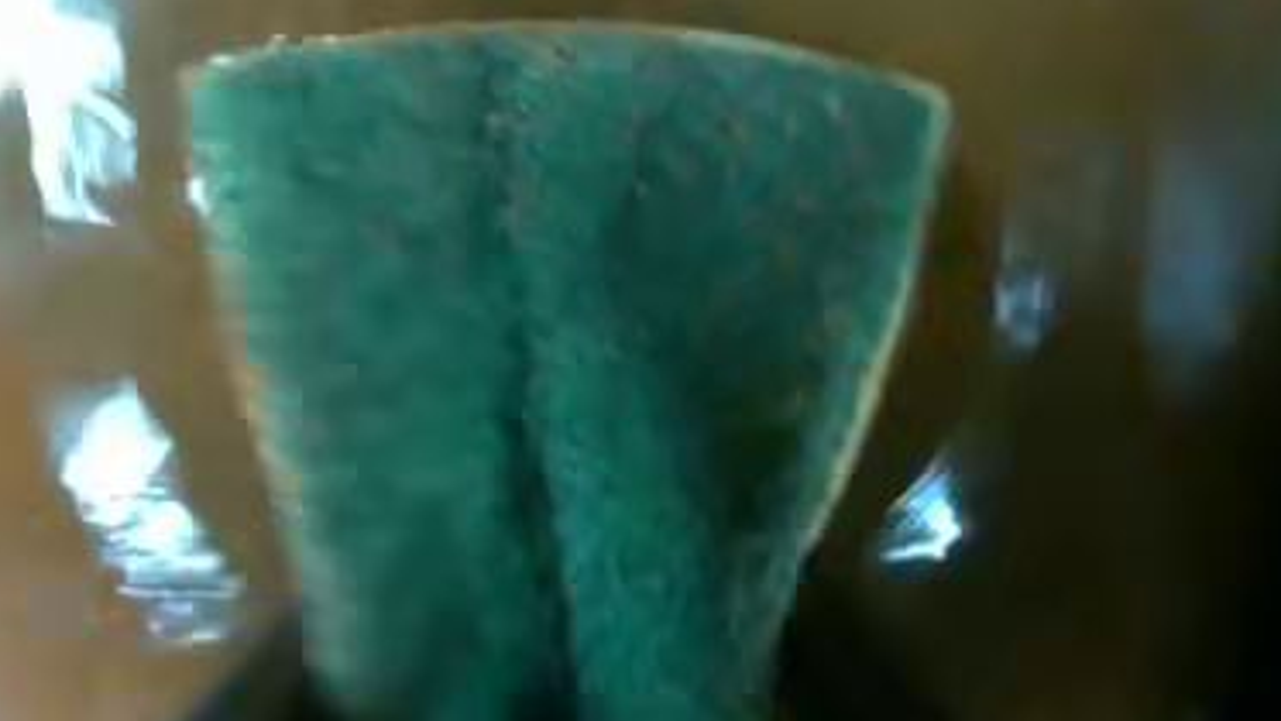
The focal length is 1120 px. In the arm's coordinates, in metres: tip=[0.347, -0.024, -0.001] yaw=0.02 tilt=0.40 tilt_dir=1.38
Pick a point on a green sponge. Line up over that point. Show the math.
Green sponge: pixel (561, 351)
Spot straight below the gripper: (569, 611)
Offset right in the image ≈ -0.002 m
Offset up in the image ≈ 0.024 m
Image right, in the arm's axes = (cos(yaw), sin(yaw)) = (cos(0.02), sin(0.02)) = (1.000, 0.020)
Image up, in the arm's axes = (-sin(yaw), cos(yaw)) = (-0.020, 1.000)
Move = offset right × image right + offset up × image up = -0.002 × (1.000, 0.020) + 0.024 × (-0.020, 1.000) = (-0.002, 0.024) m
New position = tip + move = (0.347, -0.024) + (-0.002, 0.024) = (0.345, 0.000) m
Distance to move = √((-0.002)² + 0.024²) = 0.024 m
Lined up before moving (within 0.02 m)? 0.024 ≥ 0.02, so no
